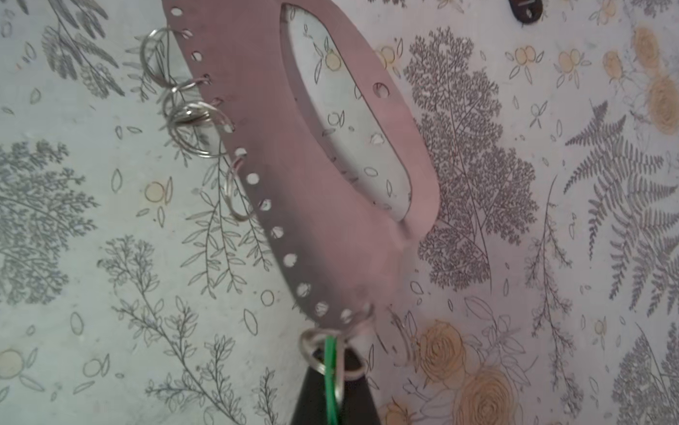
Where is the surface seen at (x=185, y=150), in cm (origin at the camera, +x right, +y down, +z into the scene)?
(-6.5, -2.5, 13.5)

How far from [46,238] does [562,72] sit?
27.9 centimetres

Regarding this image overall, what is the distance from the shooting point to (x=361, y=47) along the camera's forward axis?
15.8cm

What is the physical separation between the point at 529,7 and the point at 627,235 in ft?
0.505

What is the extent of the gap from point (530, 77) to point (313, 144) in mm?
148

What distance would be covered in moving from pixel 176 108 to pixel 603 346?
10.76 inches

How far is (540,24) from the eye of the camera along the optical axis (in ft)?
0.647

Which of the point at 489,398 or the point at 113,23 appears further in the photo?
the point at 489,398

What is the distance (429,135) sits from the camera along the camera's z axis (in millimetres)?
172

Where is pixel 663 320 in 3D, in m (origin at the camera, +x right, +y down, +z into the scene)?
(0.221, 0.068, 0.232)

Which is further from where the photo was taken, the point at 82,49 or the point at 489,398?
the point at 489,398

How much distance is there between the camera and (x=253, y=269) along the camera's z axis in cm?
14.4

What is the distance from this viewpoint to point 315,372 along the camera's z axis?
87 millimetres

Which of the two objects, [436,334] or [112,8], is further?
[436,334]

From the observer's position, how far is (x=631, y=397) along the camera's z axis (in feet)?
0.724

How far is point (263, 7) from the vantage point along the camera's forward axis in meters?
0.141

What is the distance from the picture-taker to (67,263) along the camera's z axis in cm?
12.3
